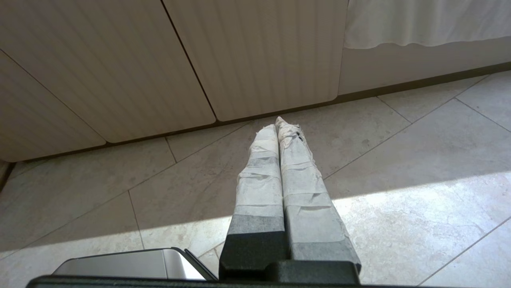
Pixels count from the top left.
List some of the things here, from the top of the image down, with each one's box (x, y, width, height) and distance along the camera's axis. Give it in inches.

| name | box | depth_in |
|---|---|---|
| beige ribbed cabinet | [164, 0, 184, 121] | 27.9 |
| beige ribbed cabinet | [0, 0, 216, 142] | 27.1 |
| white curtain | [345, 0, 166, 49] | 26.1 |
| beige ribbed cabinet | [0, 52, 105, 110] | 32.5 |

